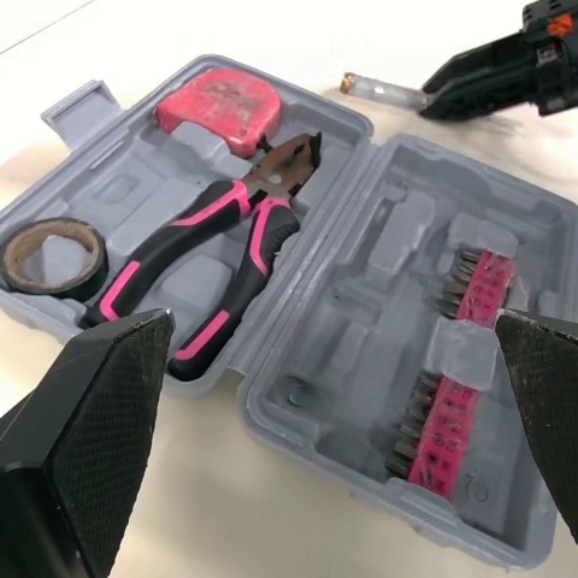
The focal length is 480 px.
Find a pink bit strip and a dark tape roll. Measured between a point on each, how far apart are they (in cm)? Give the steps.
Pink bit strip: at (127, 273), depth ≈ 19.6 cm
Dark tape roll: at (28, 240), depth ≈ 20.7 cm
Gap in the image plane ≈ 5.0 cm
Depth gap = 20.7 - 19.6 = 1.1 cm
Straight-line distance = √(gap in the image plane² + depth gap²) = √(5.0² + 1.1²) = 5.1 cm
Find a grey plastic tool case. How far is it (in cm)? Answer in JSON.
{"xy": [332, 346], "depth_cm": 20.0}
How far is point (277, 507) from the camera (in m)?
0.168
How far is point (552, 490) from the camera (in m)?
0.081
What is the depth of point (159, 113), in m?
0.266
